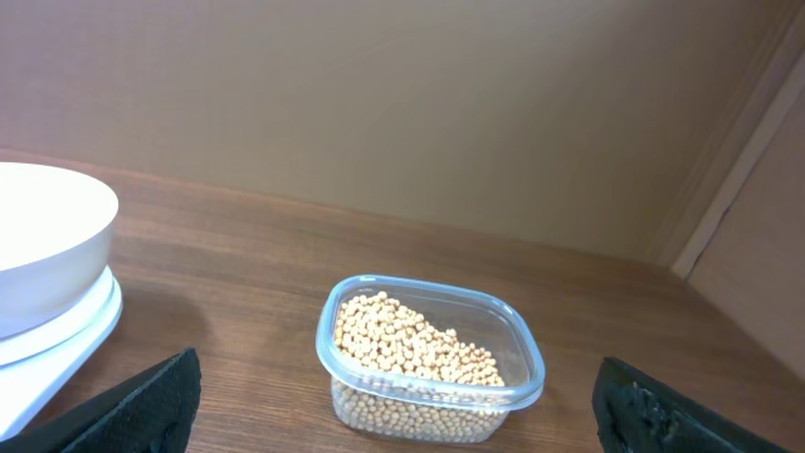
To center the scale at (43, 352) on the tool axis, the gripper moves 9.2 inches left and 4.5 inches down.
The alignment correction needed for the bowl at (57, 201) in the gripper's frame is 11.1 inches left and 1.9 inches down.
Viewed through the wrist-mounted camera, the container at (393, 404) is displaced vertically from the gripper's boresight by 5.6 inches down.
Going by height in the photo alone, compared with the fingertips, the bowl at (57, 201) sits higher.
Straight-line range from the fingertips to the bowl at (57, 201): 14.6 inches.
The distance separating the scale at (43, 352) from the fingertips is 11.5 inches.
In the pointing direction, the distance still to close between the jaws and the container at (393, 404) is 4.7 inches.
